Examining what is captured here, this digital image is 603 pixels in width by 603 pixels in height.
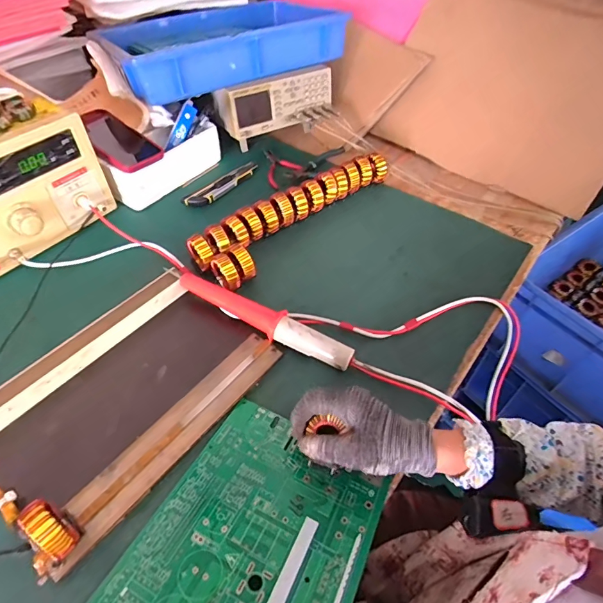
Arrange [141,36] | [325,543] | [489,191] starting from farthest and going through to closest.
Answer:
[141,36] → [489,191] → [325,543]

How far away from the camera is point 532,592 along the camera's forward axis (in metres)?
0.246

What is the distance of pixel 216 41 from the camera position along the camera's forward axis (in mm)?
652

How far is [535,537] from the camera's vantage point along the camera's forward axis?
0.923 feet

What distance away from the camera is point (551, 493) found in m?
0.361

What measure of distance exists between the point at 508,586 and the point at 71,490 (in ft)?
1.245

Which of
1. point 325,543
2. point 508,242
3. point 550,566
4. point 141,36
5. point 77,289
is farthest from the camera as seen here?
point 141,36

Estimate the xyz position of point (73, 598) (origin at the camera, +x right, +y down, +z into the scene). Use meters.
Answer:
(-0.193, 0.252, 0.343)

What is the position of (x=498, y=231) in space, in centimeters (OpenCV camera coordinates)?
(32.5, -11.5, 66.1)

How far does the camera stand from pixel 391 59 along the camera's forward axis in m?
0.774

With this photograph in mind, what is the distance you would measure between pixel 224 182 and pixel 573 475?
0.642m

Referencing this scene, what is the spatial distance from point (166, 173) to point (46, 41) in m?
0.332

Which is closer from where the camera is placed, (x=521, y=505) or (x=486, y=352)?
(x=521, y=505)

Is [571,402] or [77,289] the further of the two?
[571,402]

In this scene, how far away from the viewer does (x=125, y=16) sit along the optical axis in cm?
76.8

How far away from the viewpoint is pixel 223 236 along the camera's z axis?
582 mm

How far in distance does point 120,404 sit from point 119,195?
0.382 metres

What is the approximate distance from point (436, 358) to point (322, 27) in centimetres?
62.8

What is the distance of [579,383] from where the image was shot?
27.20 inches

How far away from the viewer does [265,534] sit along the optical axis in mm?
357

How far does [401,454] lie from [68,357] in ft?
1.231

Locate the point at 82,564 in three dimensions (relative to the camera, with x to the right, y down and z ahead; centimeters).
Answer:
(-19.4, 23.2, 35.7)

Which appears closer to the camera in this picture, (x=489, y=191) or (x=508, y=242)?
(x=508, y=242)
